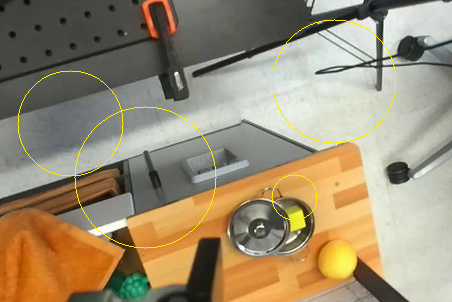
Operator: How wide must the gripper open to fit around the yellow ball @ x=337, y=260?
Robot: About 6.5cm.
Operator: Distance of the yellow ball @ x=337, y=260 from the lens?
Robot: Close to 76.7cm.
